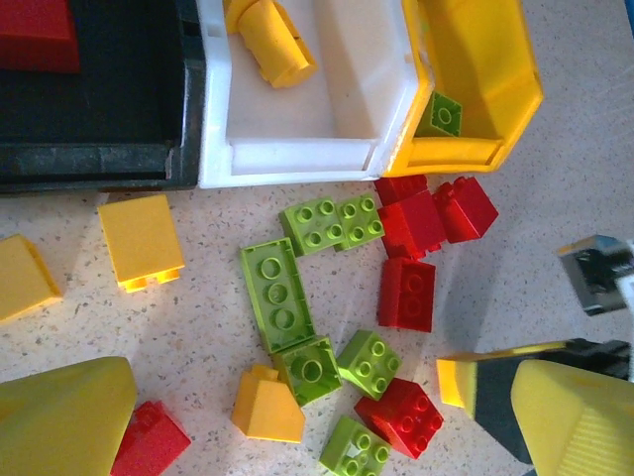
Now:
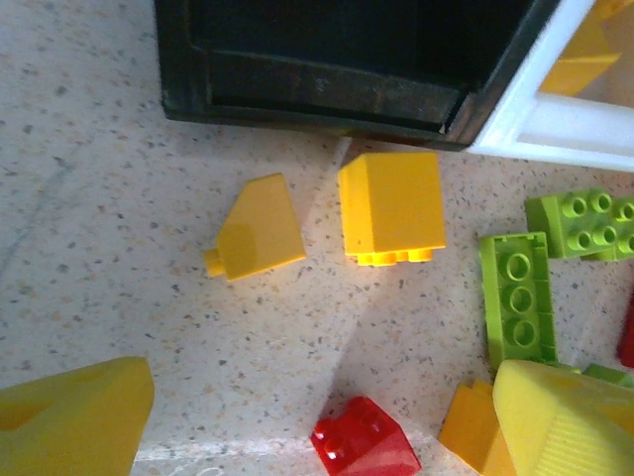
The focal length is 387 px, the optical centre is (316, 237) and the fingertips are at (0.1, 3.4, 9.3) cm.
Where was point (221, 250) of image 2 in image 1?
out of view
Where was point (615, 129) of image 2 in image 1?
[311, 154]
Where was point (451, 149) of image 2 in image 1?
[184, 188]
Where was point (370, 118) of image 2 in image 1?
[99, 177]
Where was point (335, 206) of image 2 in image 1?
[102, 248]
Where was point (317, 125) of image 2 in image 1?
[53, 189]
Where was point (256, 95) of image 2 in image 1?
out of view
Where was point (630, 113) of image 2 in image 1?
[318, 141]
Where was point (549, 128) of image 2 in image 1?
[258, 161]
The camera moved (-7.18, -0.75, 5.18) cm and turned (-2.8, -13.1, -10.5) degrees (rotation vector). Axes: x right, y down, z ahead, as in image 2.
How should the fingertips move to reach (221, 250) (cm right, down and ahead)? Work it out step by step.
Match in image 1: out of view, so can't triangulate
Estimated depth ≈ 12.9 cm
Right of the camera = (x - centre x) · depth / focal length = (221 - 316) · 12.9 / 387 = -3.2 cm
Down from the camera = (y - centre y) · depth / focal length = (250 - 237) · 12.9 / 387 = 0.4 cm
Offset = (right, down, depth) - fingertips = (-3.2, 0.4, 12.9) - (0.1, 3.4, 9.3) = (-3.3, -3.0, 3.6) cm
Between the fingers? no
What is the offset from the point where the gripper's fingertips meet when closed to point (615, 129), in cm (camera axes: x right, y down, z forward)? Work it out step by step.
Match in image 1: (311, 154)
Lens distortion: small
Without the rotation = (311, 154) rotated by (2.8, 13.1, 10.5) degrees = (419, 140)
Parallax in x = 419 - 615 = -196 px
Pixels from centre = 419 - 316 = 103 px
Depth = (focal length · move right - pixels from centre · move ahead) / parallax = (387 · (-7.18) - 103 · 5.18) / (-196) = (-2778.66 - 533.54) / (-196) = -3312.2 / (-196) = 16.9 cm
Right of the camera ≈ 13.2 cm
Down from the camera ≈ -4.8 cm
Offset = (right, down, depth) - fingertips = (13.2, -4.8, 16.9) - (0.1, 3.4, 9.3) = (13.1, -8.2, 7.6) cm
Between the fingers? no
